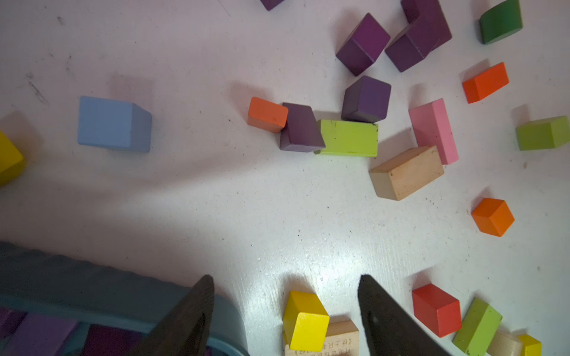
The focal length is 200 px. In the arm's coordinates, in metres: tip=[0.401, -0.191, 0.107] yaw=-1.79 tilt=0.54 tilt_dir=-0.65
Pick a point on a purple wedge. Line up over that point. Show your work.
Purple wedge: pixel (300, 127)
Where the gripper would land: (262, 234)
Offset right in the picture ≈ 0.028 m
Offset up in the picture ≈ 0.087 m
Picture right, in the arm's axes = (cos(yaw), sin(yaw)) = (cos(-1.79), sin(-1.79)) = (-0.217, -0.976)
Picture up, in the arm's axes = (-sin(yaw), cos(yaw)) = (0.976, -0.217)
Move = offset right × picture right + offset up × picture up = 0.028 × (-0.217, -0.976) + 0.087 × (0.976, -0.217) = (0.079, -0.046) m
New position = tip + move = (0.401, -0.191) + (0.079, -0.046) = (0.480, -0.237) m
Distance to move = √(0.079² + (-0.046)²) = 0.091 m
Lined up before the move (within 0.02 m)? 0.091 ≥ 0.02, so no
